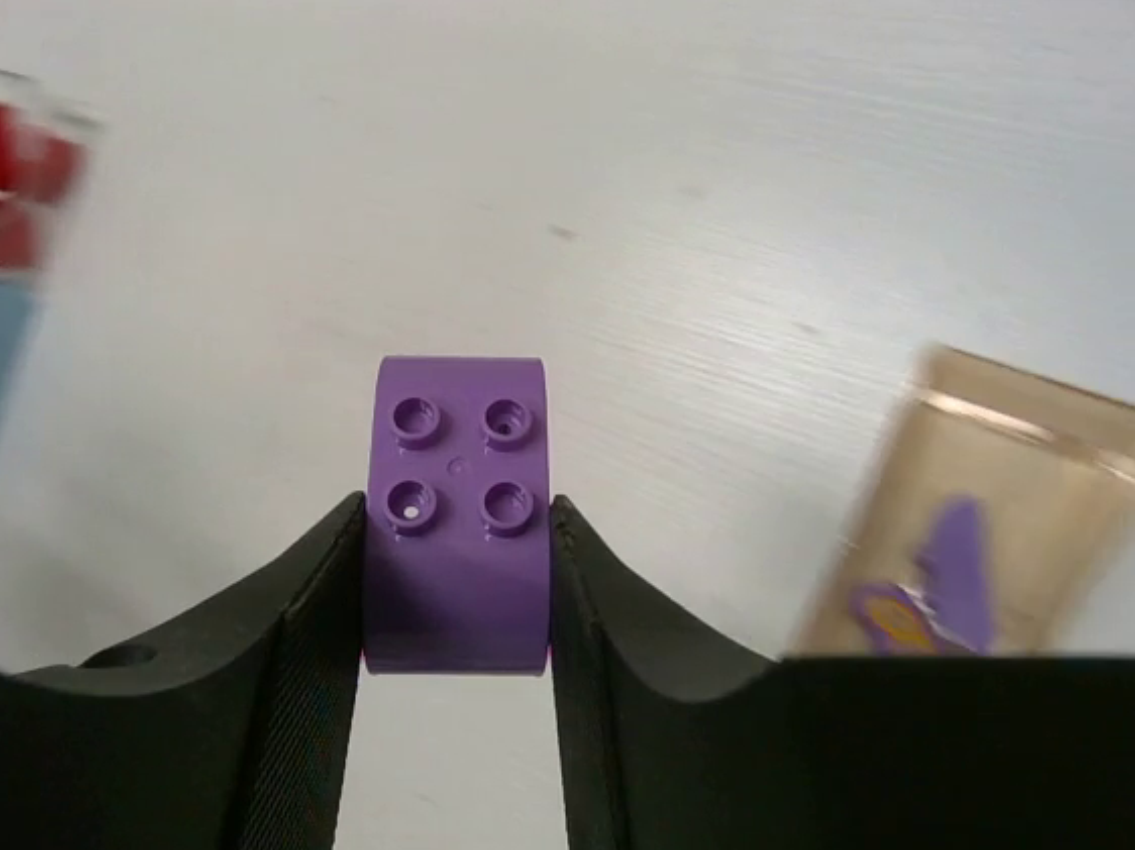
1. How wide is the brick at pixel (457, 505), for grasping purposes?
The width across the brick at pixel (457, 505) works out to 1.2 inches.
2. Check the length of the brick at pixel (457, 505).
Taking its longest dimension, the brick at pixel (457, 505) measures about 2.1 inches.
3. How far is the brick at pixel (457, 505) from me, looking through this camera?
The estimated depth of the brick at pixel (457, 505) from the camera is 5.2 inches.
